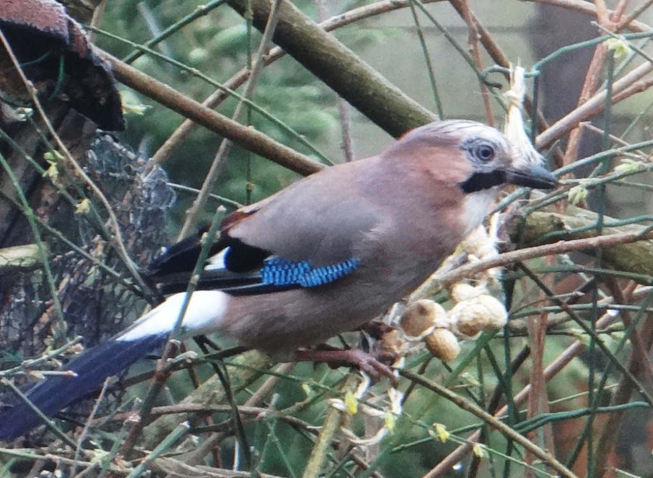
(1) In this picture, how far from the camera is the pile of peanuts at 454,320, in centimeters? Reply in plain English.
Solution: From where the picture was taken, the pile of peanuts at 454,320 is about 59.4 centimeters away.
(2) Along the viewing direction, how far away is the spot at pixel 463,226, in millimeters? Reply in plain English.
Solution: In this image, the depth of the spot at pixel 463,226 is roughly 679 millimeters.
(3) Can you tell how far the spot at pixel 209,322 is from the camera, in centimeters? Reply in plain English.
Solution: The z-distance from the camera to the spot at pixel 209,322 is 71.7 centimeters.
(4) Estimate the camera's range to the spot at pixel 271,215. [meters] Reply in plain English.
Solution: The estimated depth of the spot at pixel 271,215 from the camera is 0.712 meters.
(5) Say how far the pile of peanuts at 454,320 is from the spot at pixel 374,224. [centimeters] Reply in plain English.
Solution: The straight-line distance between the pile of peanuts at 454,320 and the spot at pixel 374,224 is 11.5 centimeters.
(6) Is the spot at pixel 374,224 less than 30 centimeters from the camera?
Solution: No
